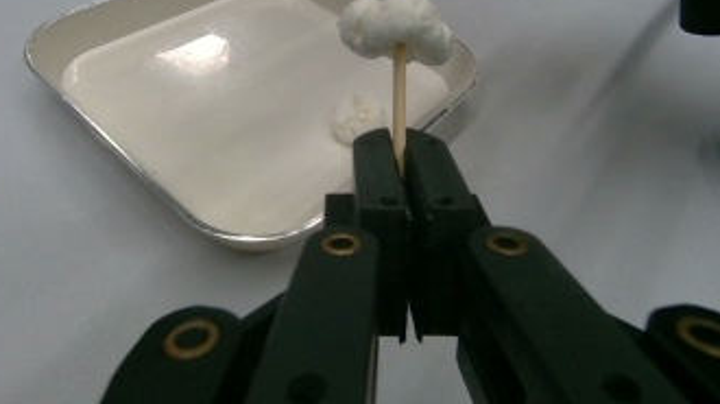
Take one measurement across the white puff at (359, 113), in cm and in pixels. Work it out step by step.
Actual size: about 2.3 cm
Opposite edges: (333, 128), (379, 103)
Size in the image = sqrt((379 - 333)^2 + (128 - 103)^2) = 52 px
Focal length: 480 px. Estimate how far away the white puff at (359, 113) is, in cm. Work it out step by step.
Distance from the camera = focal length * actual size / size in the image = 480 * 2.3 / 52 = 21.2 cm
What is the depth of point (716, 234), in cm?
18.5
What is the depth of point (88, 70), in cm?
20.5
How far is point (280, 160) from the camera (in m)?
0.183
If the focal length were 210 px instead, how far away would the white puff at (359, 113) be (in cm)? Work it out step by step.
Distance from the camera = focal length * actual size / size in the image = 210 * 2.3 / 52 = 9.3 cm
